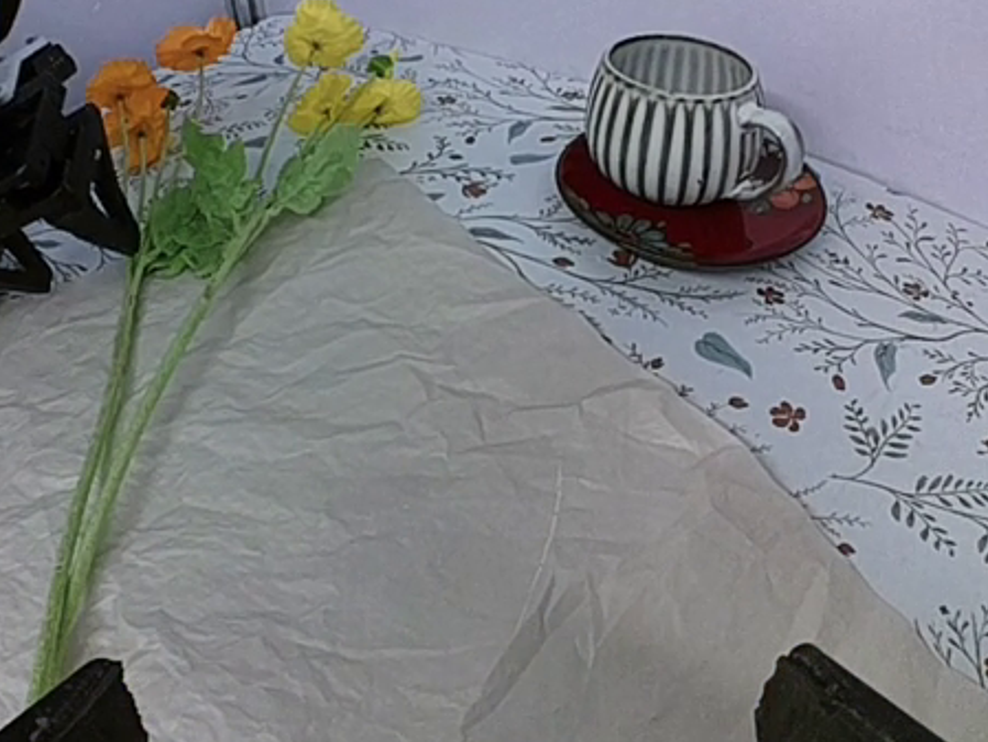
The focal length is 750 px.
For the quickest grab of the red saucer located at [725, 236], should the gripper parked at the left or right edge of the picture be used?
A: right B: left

A

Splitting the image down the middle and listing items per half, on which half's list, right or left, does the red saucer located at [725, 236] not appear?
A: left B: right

A

